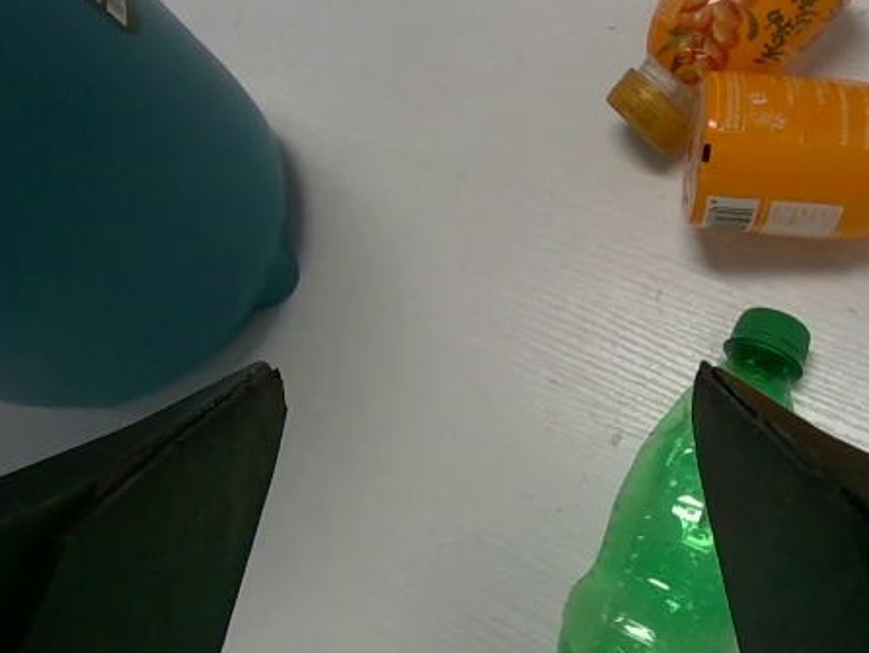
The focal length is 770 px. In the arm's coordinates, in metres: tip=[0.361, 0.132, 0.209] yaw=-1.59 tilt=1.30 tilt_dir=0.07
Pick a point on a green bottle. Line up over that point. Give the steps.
Green bottle: pixel (645, 638)
Going straight down, the gripper lands at: (630, 495)
Offset right in the image ≈ 0.005 m
Offset up in the image ≈ -0.048 m
Image right, in the arm's axes = (cos(yaw), sin(yaw)) = (cos(-1.59), sin(-1.59)) = (-0.019, -1.000)
Image up, in the arm's axes = (-sin(yaw), cos(yaw)) = (1.000, -0.019)
Move = offset right * image right + offset up * image up = 0.005 * (-0.019, -1.000) + (-0.048) * (1.000, -0.019) = (-0.048, -0.004) m
Target = tip + move = (0.361, 0.132) + (-0.048, -0.004) = (0.313, 0.128) m
Distance to move = sqrt((-0.048)^2 + (-0.004)^2) = 0.048 m
Already lined up (within 0.02 m)? 0.048 >= 0.02, so no
